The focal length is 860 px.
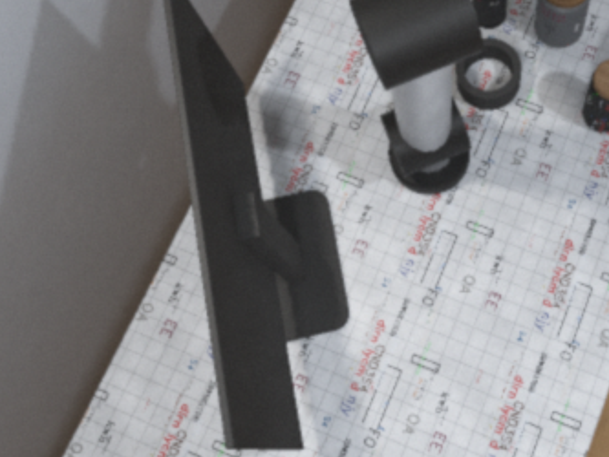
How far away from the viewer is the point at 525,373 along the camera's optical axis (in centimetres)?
120.3

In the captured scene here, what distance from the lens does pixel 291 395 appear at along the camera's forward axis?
1.15m

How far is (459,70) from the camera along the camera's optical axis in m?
1.29

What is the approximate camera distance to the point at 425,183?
126.8 cm

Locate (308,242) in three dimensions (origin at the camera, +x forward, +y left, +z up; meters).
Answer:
(1.308, -0.007, -0.020)

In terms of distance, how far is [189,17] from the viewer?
105.0 cm

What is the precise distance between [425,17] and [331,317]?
59.5cm

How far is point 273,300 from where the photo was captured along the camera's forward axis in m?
1.17

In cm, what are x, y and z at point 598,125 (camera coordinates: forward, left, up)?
(123.8, -44.2, 15.5)

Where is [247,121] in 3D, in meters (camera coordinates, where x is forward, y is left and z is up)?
(1.270, 0.080, 0.156)

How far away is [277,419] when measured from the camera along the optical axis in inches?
40.84

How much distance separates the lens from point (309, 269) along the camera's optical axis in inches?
51.05

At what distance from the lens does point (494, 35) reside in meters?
1.34
